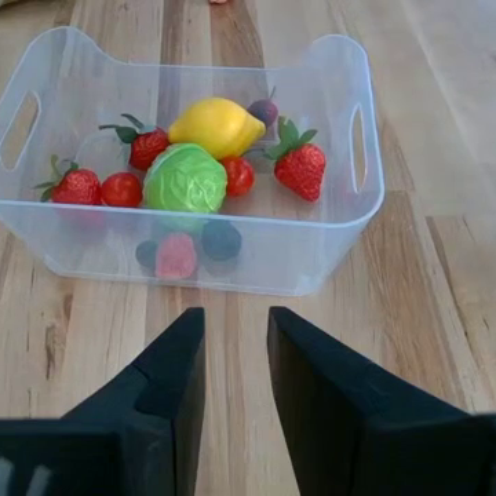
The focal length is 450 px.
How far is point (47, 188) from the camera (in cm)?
30.2
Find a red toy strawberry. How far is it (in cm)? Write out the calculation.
Pixel: (299, 157)
Edges: (288, 186), (309, 130)
Size in pixels = sqrt((309 - 288)^2 + (186 - 130)^2) = 60 px
Real size: about 4.1 cm
Distance from the camera = focal length * real size / size in pixels = 450 * 4.1 / 60 = 30.7 cm
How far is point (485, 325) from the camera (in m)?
0.25
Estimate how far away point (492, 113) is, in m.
0.34
